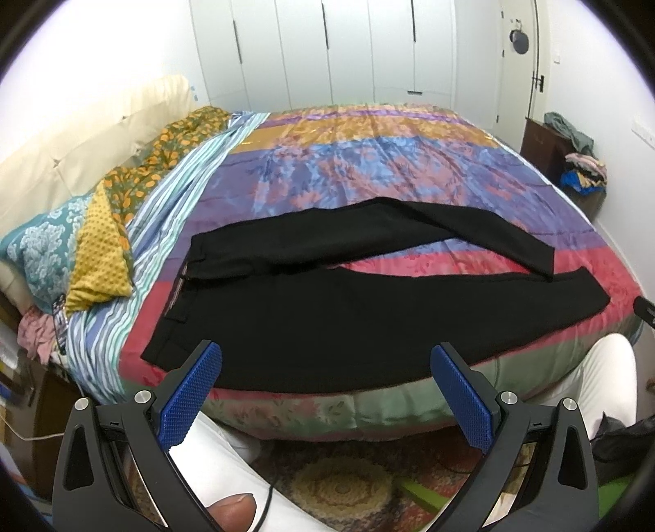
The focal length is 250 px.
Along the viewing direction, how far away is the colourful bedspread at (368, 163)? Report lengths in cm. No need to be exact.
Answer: 74 cm
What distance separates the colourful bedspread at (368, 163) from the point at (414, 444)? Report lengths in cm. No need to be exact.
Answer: 87 cm
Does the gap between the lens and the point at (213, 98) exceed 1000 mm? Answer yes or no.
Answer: yes
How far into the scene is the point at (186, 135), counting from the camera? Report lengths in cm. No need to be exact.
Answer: 96 cm
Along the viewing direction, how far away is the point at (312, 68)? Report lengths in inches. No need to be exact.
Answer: 67 in
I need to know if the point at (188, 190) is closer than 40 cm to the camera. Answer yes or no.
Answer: no
